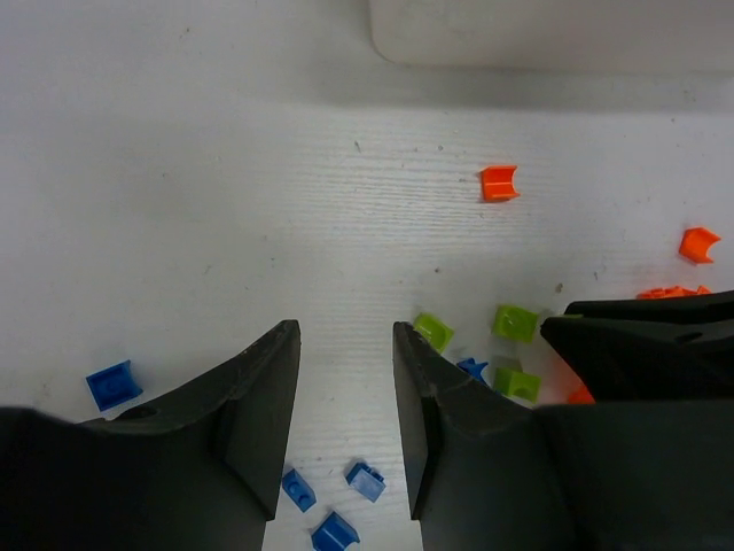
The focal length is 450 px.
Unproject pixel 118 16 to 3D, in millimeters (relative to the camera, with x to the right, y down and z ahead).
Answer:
(-112, -118, 198)

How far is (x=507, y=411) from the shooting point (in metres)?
0.075

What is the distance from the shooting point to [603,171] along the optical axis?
25.1 cm

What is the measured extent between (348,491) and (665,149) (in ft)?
0.856

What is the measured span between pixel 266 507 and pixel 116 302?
134 millimetres

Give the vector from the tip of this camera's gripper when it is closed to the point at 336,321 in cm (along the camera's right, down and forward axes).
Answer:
(-1.0, 0.3, 6.6)

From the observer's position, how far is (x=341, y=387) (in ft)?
0.704

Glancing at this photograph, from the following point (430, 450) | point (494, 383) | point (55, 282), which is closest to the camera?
point (430, 450)

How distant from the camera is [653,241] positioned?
10.13 inches

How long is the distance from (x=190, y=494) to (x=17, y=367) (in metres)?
0.175

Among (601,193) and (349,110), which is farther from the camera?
(601,193)

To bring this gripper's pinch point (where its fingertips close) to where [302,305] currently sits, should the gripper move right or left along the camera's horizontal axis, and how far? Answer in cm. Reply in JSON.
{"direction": "left", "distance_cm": 2.6}

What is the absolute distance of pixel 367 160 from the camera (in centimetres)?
22.1

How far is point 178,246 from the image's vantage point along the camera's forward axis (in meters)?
0.201

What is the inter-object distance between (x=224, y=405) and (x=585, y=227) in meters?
0.228

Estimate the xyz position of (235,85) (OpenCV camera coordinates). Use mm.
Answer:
(-63, -92, 208)

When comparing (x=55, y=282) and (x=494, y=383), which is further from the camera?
(x=494, y=383)

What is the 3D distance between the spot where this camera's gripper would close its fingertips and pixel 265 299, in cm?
7.3

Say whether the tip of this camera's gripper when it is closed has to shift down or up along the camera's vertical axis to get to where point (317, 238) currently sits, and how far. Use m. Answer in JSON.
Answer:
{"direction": "up", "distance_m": 0.037}

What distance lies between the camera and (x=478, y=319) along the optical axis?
0.759ft

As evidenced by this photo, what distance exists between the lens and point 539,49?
0.707ft

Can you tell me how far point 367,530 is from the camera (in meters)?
0.215

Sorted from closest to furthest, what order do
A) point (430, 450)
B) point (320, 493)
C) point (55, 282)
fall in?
1. point (430, 450)
2. point (55, 282)
3. point (320, 493)

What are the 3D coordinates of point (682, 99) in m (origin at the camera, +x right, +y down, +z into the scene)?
(0.187, -0.109, 0.265)

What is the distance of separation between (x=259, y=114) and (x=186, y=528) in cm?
18.8

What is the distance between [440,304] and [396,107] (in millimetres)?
102

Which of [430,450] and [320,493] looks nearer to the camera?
[430,450]
